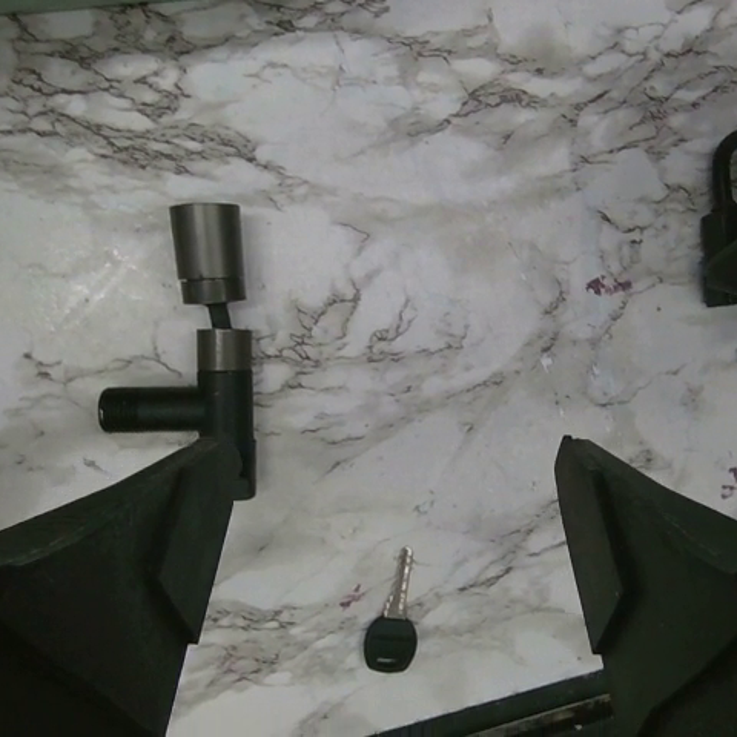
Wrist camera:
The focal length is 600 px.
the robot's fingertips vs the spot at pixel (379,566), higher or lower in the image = higher
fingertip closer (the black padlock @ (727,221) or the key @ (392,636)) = key
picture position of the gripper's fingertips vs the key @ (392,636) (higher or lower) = higher
